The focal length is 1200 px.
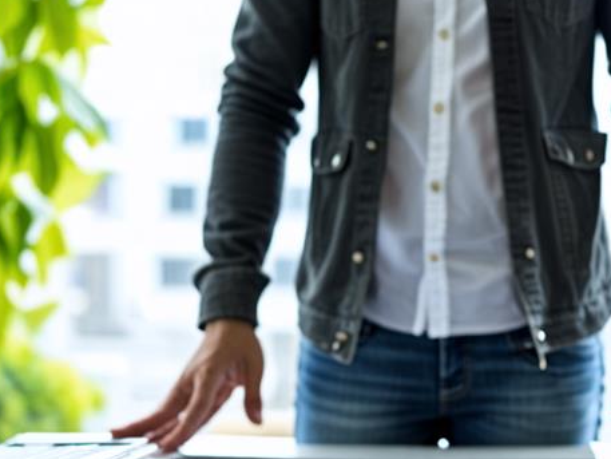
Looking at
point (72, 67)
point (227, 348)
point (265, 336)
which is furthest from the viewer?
point (265, 336)

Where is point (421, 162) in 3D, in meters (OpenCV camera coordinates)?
(0.14, -0.08, 1.47)

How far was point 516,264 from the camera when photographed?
141 centimetres

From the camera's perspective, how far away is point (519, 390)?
1.40 m

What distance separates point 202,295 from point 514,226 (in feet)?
1.24

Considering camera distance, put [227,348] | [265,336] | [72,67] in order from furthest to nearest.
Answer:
[265,336] → [72,67] → [227,348]

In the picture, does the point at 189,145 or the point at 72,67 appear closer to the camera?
the point at 72,67

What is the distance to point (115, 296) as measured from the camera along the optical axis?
3725 mm

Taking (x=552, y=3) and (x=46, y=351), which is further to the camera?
(x=46, y=351)

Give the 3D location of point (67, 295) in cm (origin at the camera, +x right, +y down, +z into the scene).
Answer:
(-74, 20, 382)

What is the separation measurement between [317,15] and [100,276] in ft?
7.54

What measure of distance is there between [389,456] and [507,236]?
0.34 meters

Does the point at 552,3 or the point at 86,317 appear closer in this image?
the point at 552,3

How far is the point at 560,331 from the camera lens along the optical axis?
4.60 feet

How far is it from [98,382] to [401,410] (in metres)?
2.58

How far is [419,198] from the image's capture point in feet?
4.84

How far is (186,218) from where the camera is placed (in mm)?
3559

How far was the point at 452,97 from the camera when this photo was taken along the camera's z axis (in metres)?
1.46

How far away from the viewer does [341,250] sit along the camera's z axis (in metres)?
1.47

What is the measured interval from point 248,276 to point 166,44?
6.65 ft

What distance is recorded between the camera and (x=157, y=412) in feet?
4.34

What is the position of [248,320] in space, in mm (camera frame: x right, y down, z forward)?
(-65, 104, 1385)

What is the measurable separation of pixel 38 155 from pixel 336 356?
4.84 ft
